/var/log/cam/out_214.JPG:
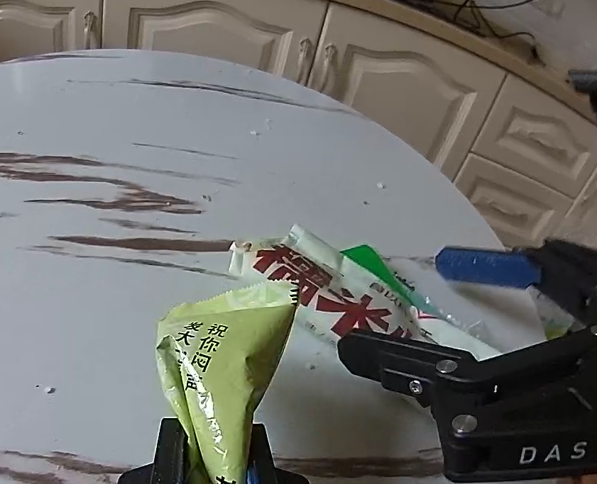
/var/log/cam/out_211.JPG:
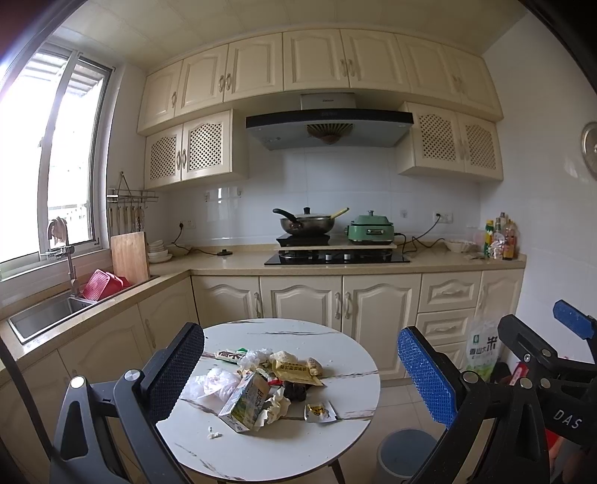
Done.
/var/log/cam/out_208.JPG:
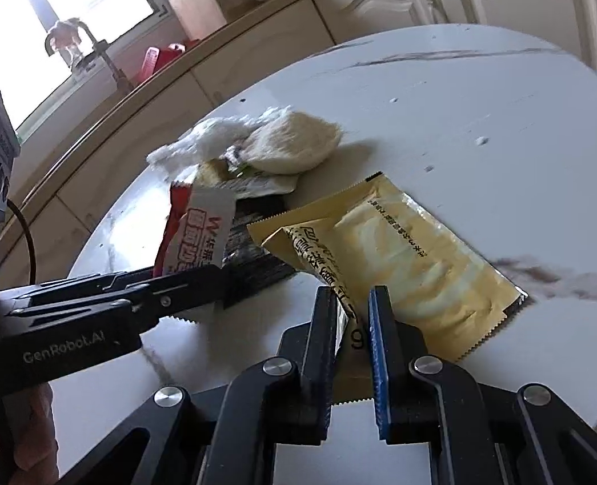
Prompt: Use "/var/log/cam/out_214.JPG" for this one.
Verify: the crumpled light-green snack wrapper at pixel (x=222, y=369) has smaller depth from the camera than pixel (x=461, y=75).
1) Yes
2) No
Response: 1) Yes

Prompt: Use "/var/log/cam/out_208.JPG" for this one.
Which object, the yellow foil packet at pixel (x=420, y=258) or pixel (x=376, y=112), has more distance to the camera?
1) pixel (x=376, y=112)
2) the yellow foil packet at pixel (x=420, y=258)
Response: 1) pixel (x=376, y=112)

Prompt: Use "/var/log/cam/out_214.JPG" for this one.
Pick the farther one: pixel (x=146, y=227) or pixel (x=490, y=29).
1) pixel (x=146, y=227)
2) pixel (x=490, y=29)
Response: 2) pixel (x=490, y=29)

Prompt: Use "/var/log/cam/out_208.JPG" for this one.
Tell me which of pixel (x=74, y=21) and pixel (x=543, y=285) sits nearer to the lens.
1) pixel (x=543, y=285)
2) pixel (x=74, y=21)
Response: 1) pixel (x=543, y=285)

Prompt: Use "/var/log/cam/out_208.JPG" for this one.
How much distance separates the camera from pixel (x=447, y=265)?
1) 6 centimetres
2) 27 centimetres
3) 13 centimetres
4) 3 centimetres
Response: 3) 13 centimetres

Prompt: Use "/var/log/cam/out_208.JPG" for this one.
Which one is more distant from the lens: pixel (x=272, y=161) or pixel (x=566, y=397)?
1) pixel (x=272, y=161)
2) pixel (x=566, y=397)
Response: 1) pixel (x=272, y=161)

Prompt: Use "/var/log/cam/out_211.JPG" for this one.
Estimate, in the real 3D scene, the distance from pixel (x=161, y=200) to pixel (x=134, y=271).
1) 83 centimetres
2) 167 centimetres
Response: 1) 83 centimetres

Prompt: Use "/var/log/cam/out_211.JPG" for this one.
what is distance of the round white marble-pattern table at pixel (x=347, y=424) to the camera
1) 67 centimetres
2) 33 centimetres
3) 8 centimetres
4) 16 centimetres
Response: 2) 33 centimetres

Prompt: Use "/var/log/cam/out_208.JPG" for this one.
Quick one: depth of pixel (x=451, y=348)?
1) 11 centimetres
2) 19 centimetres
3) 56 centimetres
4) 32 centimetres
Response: 1) 11 centimetres

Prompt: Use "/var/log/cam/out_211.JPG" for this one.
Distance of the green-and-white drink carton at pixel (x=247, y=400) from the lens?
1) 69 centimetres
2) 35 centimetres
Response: 2) 35 centimetres

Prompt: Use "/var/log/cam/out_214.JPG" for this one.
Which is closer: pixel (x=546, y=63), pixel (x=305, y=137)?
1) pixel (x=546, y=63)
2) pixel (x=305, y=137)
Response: 2) pixel (x=305, y=137)

